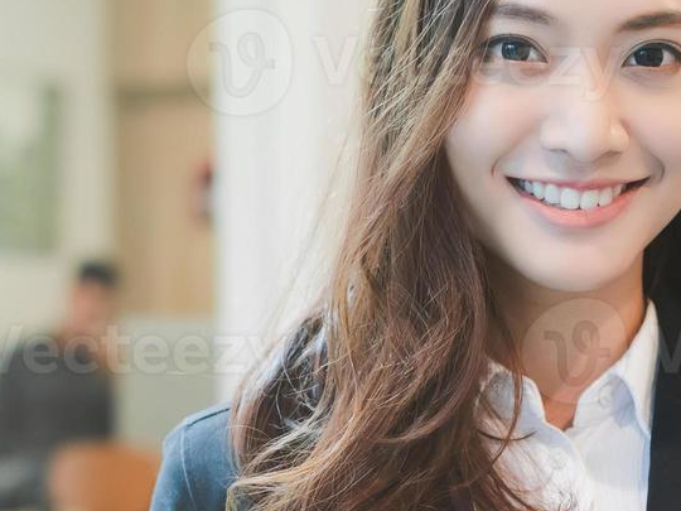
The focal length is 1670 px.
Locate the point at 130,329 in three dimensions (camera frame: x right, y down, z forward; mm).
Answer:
(-399, 142, 3168)

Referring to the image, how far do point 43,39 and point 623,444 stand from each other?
88.7 inches

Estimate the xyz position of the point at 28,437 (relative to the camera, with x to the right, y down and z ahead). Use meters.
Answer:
(-0.58, 0.34, 3.09)

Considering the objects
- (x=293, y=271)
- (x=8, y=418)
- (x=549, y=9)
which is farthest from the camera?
(x=8, y=418)

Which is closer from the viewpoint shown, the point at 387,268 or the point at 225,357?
the point at 387,268

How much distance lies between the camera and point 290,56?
302cm

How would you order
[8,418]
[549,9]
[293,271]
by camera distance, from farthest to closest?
[8,418]
[293,271]
[549,9]

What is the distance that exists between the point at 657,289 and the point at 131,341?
6.99 feet

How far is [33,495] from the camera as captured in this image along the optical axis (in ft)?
10.2

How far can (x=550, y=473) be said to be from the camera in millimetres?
1052

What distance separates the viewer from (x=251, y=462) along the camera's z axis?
103cm

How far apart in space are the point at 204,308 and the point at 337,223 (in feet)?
6.79

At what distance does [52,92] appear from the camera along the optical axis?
314cm

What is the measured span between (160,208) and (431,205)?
2.19 meters

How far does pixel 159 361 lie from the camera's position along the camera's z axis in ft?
10.4

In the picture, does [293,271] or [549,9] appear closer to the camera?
[549,9]

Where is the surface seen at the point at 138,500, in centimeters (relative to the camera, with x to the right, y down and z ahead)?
(-39, 47, 316)

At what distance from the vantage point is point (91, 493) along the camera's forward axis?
125 inches

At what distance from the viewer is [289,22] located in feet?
9.92

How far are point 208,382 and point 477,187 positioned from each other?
86.2 inches

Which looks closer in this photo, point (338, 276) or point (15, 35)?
point (338, 276)

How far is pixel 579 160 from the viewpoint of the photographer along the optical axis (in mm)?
973

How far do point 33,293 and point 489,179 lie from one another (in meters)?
2.18
